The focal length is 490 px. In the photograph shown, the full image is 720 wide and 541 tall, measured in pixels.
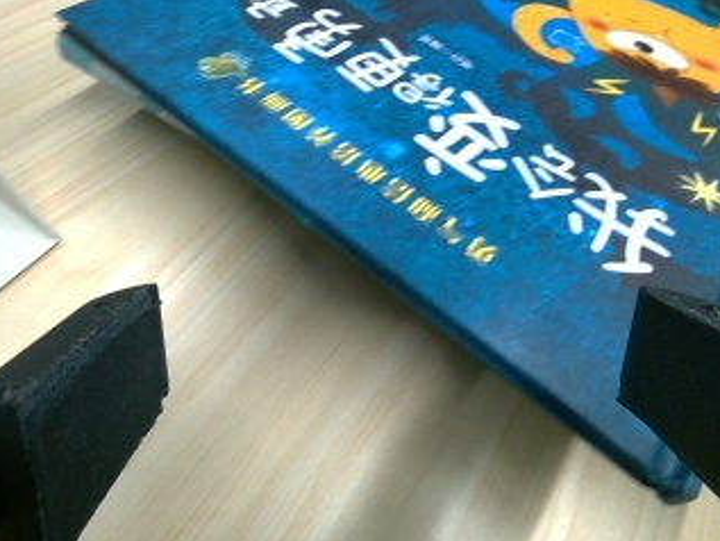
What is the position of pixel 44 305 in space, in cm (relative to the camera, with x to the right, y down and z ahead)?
(-9.6, 1.1, 14.8)

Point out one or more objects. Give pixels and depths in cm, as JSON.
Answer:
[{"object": "top blue book", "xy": [505, 169], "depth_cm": 15.5}]

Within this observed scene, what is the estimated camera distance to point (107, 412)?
2.73 inches

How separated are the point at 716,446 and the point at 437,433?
0.279 ft

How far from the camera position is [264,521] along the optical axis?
0.13 meters

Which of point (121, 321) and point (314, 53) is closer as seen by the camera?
point (121, 321)

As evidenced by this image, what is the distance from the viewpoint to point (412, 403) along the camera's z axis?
6.02 inches

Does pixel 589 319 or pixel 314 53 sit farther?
pixel 314 53

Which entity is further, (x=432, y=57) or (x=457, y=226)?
(x=432, y=57)

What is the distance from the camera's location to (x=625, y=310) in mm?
125

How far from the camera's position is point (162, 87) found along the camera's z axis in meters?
0.15

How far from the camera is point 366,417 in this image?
14.8cm

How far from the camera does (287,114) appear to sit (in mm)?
154

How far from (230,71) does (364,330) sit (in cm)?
9.6

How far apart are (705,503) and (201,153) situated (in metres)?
0.21

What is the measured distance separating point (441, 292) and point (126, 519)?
0.323 feet

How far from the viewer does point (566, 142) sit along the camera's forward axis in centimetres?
16.8

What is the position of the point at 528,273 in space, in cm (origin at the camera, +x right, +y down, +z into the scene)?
(4.3, 0.1, 12.7)
